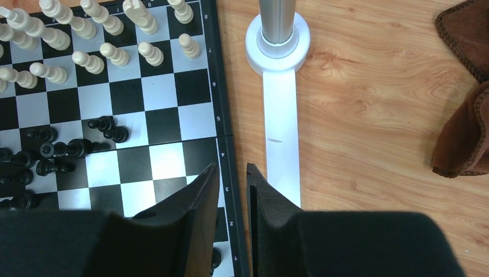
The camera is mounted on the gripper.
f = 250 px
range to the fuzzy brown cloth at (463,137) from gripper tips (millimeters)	210
